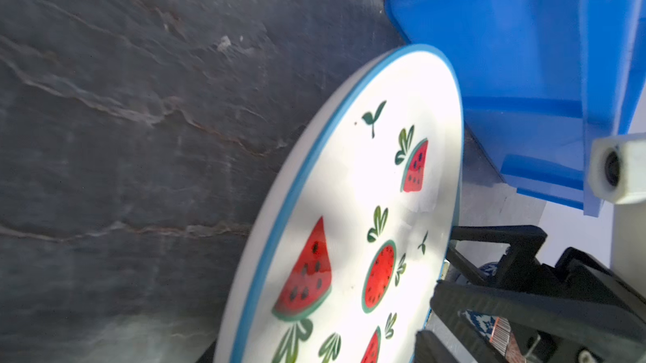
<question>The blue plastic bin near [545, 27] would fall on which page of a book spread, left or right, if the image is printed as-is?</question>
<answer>Right</answer>
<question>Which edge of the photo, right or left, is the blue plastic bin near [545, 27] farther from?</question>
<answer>Left</answer>
